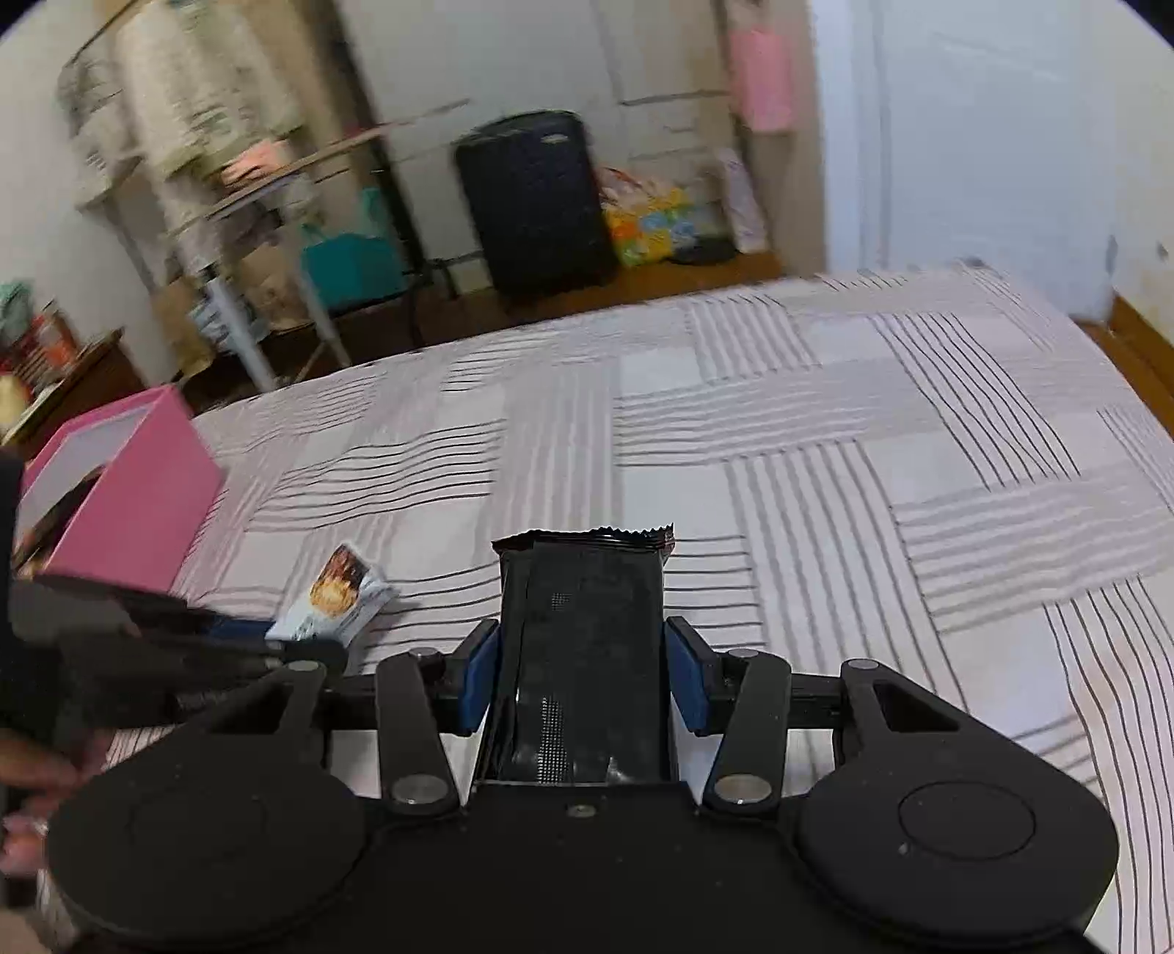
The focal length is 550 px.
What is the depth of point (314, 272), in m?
1.222
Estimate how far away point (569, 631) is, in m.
0.129
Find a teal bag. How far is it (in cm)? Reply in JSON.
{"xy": [352, 269], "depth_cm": 124.3}
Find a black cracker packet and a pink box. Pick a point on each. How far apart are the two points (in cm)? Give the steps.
Black cracker packet: at (577, 713), depth ≈ 11.2 cm
Pink box: at (136, 525), depth ≈ 30.9 cm
Gap in the image plane ≈ 32.8 cm
Depth gap = 30.9 − 11.2 = 19.7 cm
Straight-line distance = √(gap in the image plane² + depth gap²) = √(32.8² + 19.7²) = 38.3 cm
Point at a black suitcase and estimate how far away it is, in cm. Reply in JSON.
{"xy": [532, 194], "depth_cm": 127.7}
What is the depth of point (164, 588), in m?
0.332
